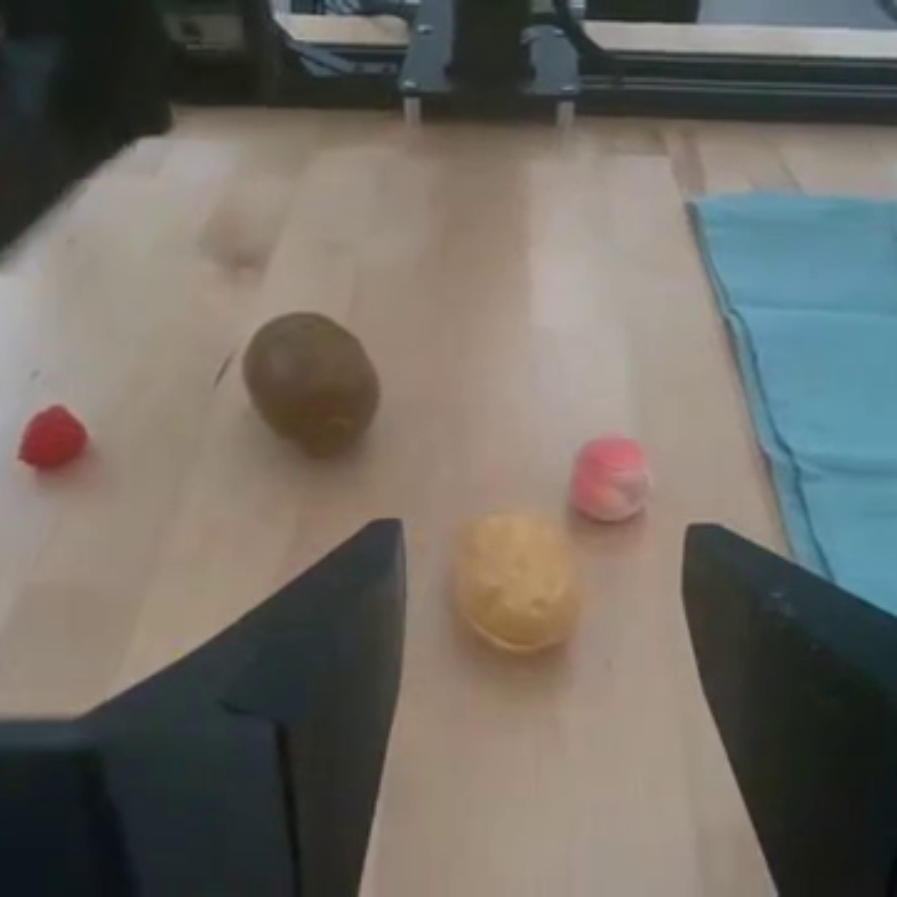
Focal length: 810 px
Query: Relative to my fingertips, how far to the side is the red berry? Tell me briefly.
Result: Approximately 18cm left.
